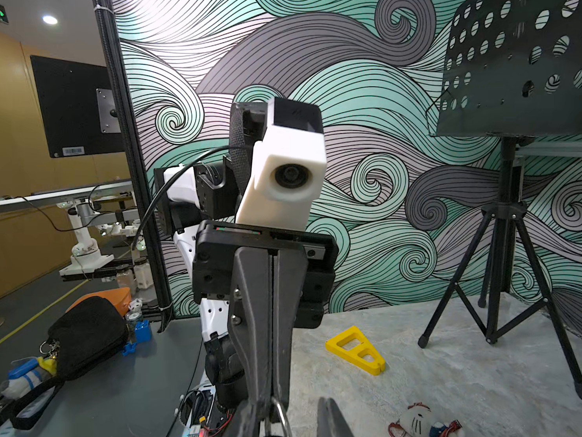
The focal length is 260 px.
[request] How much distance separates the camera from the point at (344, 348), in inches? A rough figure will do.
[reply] 24
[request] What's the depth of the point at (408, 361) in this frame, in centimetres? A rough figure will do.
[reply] 56
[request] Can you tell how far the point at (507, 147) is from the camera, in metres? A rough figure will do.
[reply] 0.56
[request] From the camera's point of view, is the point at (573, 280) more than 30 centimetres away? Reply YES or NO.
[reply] YES
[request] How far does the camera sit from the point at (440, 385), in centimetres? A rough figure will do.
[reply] 51
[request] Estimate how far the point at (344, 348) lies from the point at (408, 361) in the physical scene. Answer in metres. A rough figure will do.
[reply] 0.13
